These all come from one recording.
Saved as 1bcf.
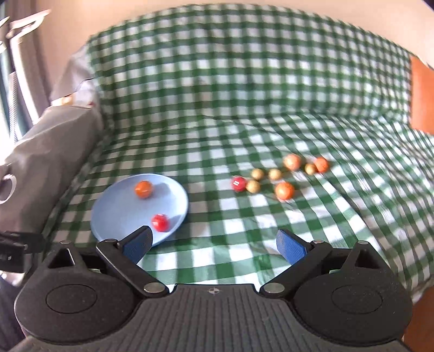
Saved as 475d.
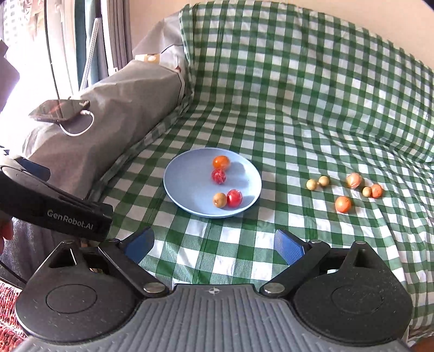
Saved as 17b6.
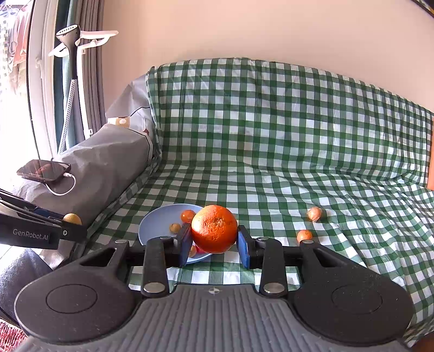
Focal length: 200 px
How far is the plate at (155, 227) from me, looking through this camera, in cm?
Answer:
46.7 centimetres
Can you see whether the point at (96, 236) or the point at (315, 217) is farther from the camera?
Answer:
the point at (315, 217)
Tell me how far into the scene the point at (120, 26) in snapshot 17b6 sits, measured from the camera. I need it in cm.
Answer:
79.3 centimetres
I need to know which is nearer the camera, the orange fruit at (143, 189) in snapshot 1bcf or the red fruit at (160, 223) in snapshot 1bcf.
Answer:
the red fruit
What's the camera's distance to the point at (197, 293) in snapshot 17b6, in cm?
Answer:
5.6 centimetres
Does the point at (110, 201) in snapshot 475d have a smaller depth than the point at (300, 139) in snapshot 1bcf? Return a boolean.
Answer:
true
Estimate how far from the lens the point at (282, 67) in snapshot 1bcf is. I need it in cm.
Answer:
59.9 centimetres
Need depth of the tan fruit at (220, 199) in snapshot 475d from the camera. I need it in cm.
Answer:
36.8 centimetres
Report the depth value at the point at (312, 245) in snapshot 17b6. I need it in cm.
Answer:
8.8 centimetres
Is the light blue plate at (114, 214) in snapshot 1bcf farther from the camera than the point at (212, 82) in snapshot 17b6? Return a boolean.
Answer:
false
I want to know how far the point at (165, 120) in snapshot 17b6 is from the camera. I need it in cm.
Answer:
78.7 centimetres
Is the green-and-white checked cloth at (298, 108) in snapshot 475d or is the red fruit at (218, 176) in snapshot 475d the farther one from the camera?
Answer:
the green-and-white checked cloth
